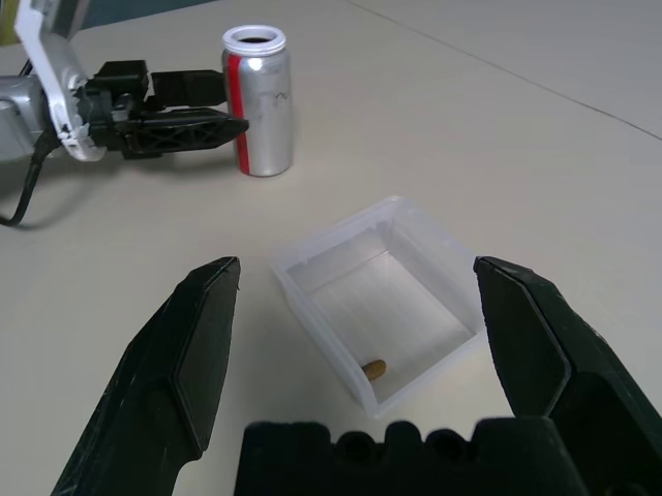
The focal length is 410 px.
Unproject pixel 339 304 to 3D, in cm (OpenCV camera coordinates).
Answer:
(1.0, 3.9, 28.3)

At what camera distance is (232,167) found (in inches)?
15.78

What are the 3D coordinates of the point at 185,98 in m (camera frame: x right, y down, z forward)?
(-0.126, -0.133, 0.365)

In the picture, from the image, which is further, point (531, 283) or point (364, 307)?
point (364, 307)

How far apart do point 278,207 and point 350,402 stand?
18.3cm

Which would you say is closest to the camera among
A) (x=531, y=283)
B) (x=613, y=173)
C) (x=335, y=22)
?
(x=531, y=283)

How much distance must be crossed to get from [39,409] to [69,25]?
26.2cm

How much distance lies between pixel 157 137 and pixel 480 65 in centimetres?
44.7

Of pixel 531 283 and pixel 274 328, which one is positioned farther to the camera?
pixel 274 328

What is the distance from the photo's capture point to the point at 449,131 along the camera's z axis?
0.435 meters

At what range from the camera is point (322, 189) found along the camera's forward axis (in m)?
0.373

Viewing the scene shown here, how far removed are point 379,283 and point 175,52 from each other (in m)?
0.514

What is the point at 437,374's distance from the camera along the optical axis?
24.1 cm

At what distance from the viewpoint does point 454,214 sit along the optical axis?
341mm

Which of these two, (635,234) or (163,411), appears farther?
(635,234)

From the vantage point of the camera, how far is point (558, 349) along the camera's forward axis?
81 millimetres

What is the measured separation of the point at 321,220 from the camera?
1.125 feet

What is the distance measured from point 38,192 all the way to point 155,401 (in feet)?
1.330

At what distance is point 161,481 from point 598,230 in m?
0.353

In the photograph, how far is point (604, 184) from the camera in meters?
0.362

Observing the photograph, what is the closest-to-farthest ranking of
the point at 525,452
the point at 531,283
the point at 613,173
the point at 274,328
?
the point at 525,452 < the point at 531,283 < the point at 274,328 < the point at 613,173

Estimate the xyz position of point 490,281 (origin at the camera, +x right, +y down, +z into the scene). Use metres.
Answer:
(0.046, 0.010, 0.113)

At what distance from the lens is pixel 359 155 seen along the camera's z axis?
1.342 ft
